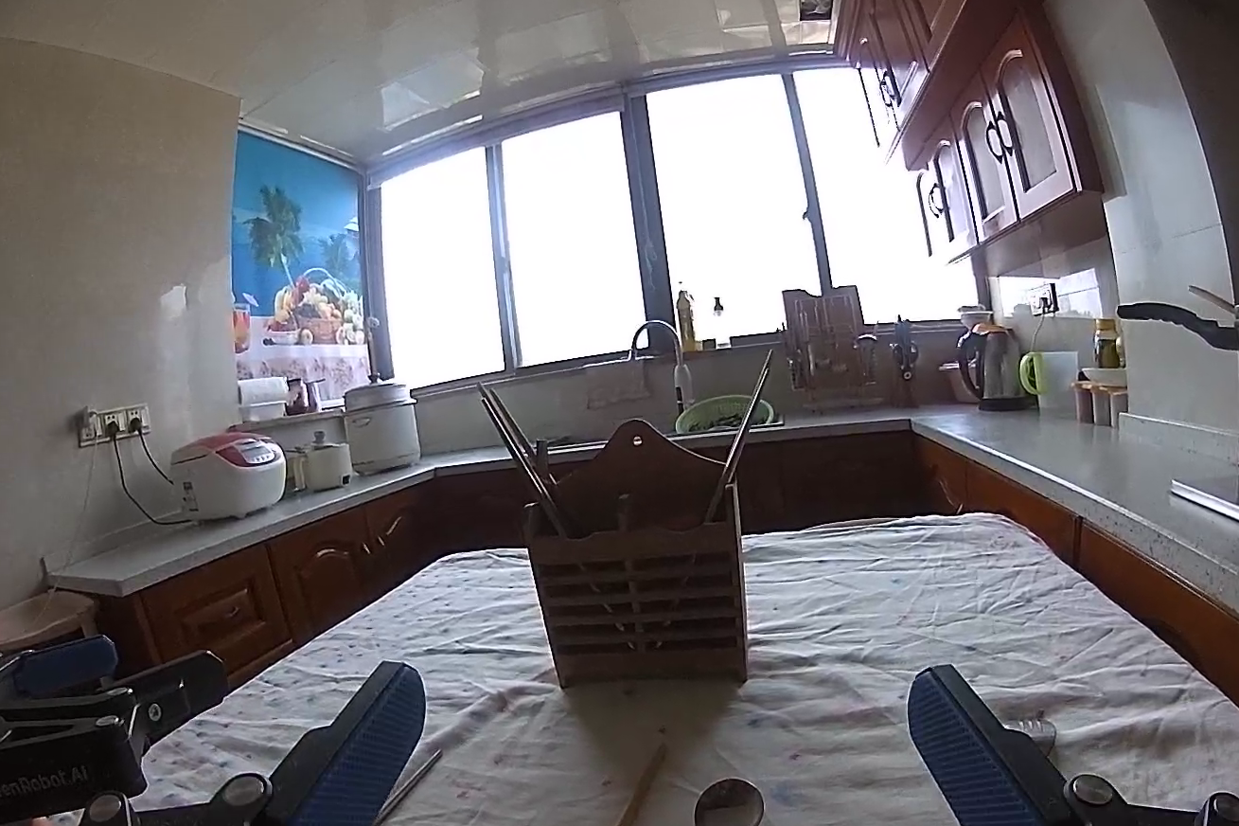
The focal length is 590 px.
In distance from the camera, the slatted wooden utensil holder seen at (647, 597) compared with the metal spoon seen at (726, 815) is farther.
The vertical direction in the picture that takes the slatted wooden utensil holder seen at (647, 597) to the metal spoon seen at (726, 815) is down.
